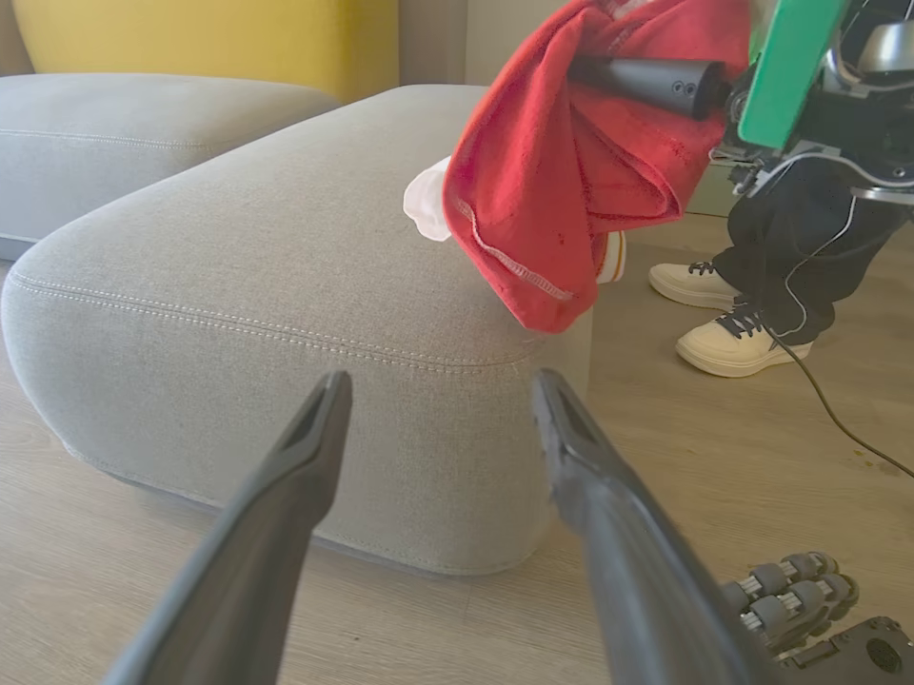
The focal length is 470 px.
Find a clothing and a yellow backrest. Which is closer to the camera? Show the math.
Clothing: at (811, 231), depth ≈ 71.2 cm
Yellow backrest: at (320, 44), depth ≈ 105.3 cm
Compare the depths: 71.2 < 105.3
Closer to the camera: clothing
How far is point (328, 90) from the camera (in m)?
1.11
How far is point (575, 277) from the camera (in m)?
0.27
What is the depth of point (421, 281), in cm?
37.7
